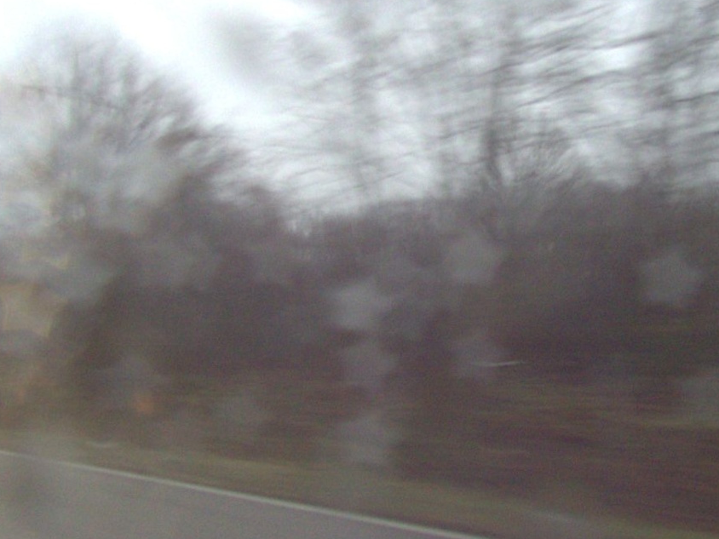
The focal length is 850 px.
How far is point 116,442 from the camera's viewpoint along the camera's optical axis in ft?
43.4

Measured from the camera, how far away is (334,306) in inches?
594

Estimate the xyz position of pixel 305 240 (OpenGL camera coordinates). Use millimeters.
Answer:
(-932, 480, -15181)

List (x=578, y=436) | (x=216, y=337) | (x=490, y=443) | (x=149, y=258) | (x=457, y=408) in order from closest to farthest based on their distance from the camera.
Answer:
(x=578, y=436)
(x=490, y=443)
(x=457, y=408)
(x=216, y=337)
(x=149, y=258)

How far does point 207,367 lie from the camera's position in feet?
55.2

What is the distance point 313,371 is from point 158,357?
16.9 ft

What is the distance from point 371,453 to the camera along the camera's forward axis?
11041mm

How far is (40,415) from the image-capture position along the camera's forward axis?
59.2 feet

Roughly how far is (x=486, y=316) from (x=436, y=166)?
4735 millimetres

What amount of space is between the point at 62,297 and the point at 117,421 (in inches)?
299

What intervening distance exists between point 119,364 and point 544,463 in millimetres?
12343

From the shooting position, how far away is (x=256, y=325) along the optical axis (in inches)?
667

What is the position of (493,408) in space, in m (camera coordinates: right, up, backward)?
(1.76, -1.76, -10.90)

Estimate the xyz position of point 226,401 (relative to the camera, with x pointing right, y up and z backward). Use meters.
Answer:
(-2.30, -2.26, -14.92)

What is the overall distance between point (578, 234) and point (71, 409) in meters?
11.7

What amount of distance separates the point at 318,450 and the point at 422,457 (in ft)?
6.45

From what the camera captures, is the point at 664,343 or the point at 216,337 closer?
the point at 664,343

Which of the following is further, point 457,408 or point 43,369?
point 43,369

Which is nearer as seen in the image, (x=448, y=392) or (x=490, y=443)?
(x=490, y=443)

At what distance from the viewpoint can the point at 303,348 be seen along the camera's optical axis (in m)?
15.5

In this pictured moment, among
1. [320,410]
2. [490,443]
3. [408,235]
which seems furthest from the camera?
[408,235]

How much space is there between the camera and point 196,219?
18.1 m

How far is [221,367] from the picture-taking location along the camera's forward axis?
54.5 feet
